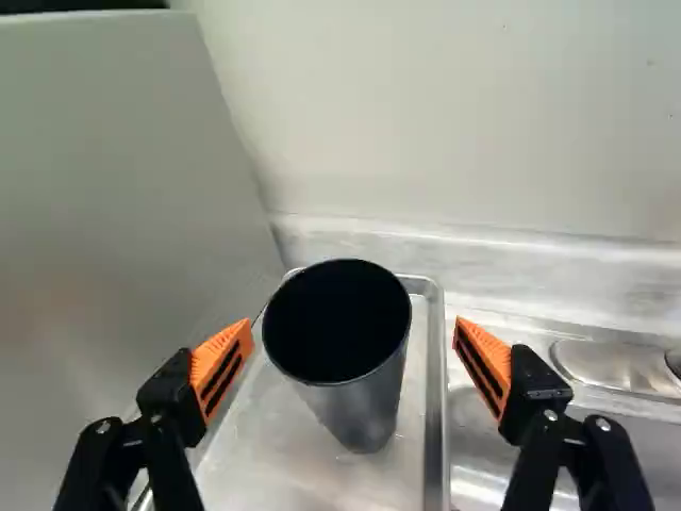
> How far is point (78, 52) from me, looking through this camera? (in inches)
It's about 5.3 in away.
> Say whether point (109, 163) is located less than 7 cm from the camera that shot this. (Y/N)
N
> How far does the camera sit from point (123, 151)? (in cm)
16.5 cm.
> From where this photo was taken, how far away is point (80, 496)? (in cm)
Roughly 7.6 cm from the viewpoint.
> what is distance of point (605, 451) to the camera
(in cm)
Looks like 8.8 cm.
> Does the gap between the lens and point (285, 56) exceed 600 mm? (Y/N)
N
